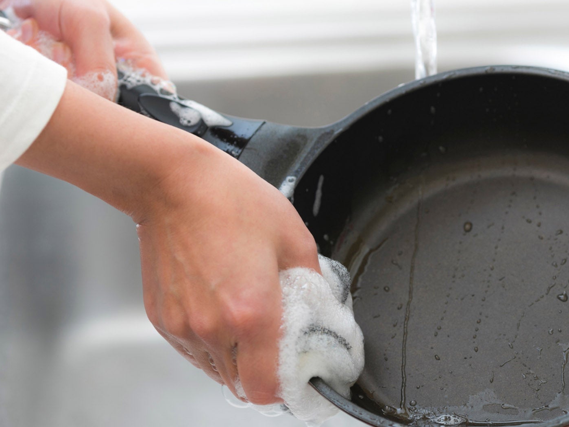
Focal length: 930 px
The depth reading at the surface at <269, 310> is 39 centimetres.
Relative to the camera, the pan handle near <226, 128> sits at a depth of 48 centimetres.
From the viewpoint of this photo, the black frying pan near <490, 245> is 51 centimetres away.
